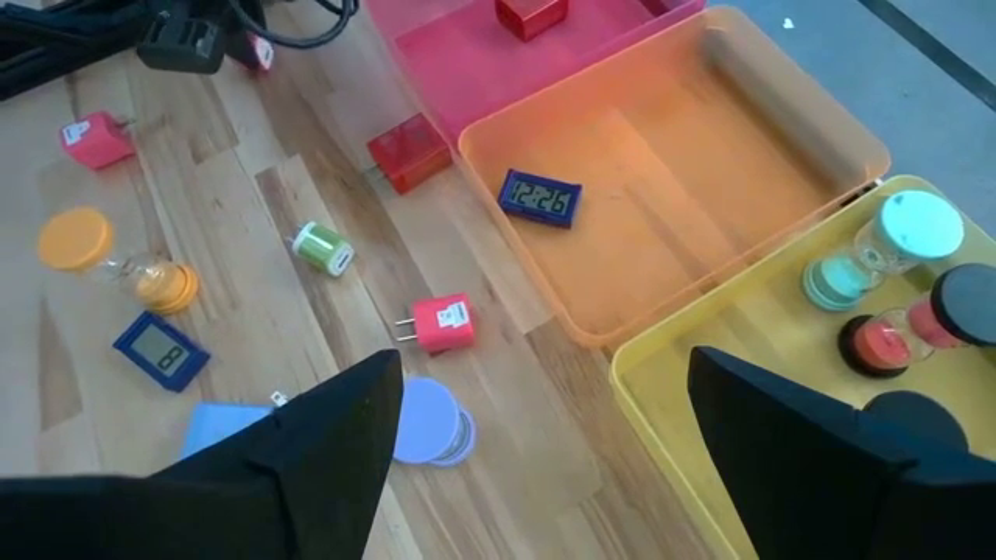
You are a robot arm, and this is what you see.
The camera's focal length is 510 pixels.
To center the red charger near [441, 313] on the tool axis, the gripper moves 5.7 centimeters to the left and 9.1 centimeters down.
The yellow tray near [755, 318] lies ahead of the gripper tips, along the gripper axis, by 24.4 centimeters.
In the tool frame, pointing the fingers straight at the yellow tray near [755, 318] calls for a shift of 17.4 centimeters to the right and 10.2 centimeters down.
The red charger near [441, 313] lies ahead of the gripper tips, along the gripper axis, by 22.7 centimeters.
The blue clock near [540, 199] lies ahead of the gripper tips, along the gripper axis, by 30.6 centimeters.
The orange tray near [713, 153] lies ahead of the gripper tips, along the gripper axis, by 34.2 centimeters.
